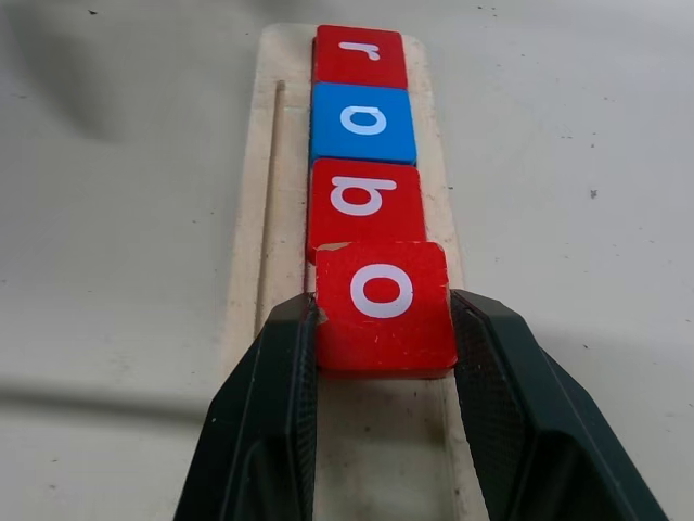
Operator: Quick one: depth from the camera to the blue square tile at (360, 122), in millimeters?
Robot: 133 millimeters
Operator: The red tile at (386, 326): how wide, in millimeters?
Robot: 28 millimeters
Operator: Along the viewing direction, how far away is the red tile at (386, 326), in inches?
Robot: 3.6 inches
